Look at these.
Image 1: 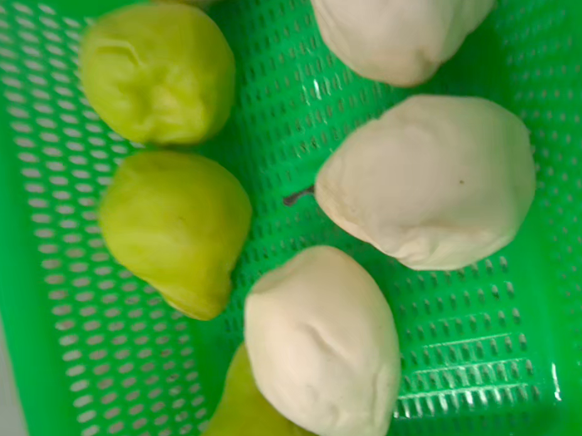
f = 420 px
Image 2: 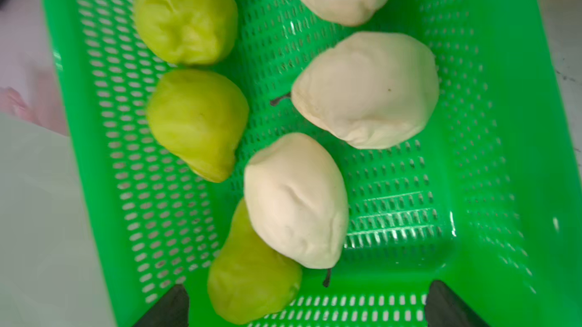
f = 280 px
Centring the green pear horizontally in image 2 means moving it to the right.
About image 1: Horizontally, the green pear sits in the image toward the left.
